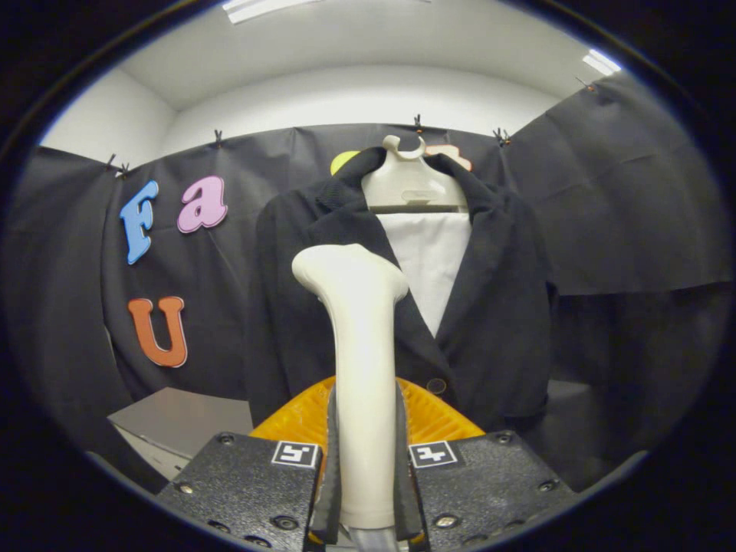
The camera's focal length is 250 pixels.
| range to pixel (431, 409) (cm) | 9.5 |
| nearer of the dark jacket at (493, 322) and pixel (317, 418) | pixel (317, 418) |
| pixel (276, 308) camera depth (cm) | 24.6 |
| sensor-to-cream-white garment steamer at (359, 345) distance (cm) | 11.3 |
